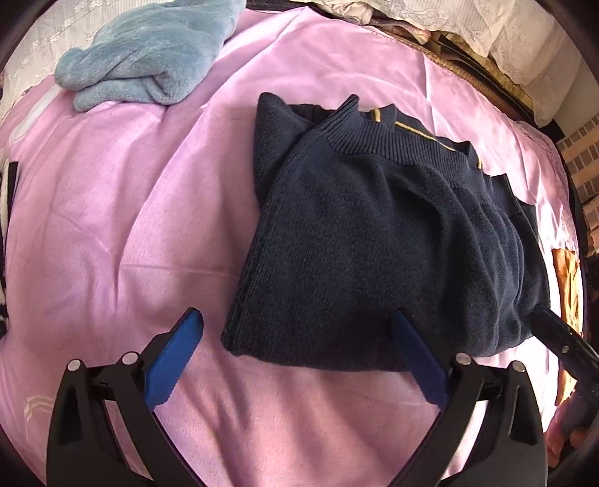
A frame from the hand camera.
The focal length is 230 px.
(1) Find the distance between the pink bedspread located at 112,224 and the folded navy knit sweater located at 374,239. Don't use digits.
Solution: Seventeen centimetres.
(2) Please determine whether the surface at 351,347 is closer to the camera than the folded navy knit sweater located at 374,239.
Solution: Yes.
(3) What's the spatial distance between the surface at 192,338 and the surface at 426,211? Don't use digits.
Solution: Sixteen centimetres.
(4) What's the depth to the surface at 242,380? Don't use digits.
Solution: Eleven centimetres.
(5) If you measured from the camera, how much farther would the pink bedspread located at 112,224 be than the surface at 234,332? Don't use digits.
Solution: Two centimetres.
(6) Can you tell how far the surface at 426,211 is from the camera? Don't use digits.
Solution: Fourteen centimetres.
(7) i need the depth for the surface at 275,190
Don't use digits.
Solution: Twelve centimetres.
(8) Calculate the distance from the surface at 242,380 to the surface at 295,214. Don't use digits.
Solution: Nine centimetres.
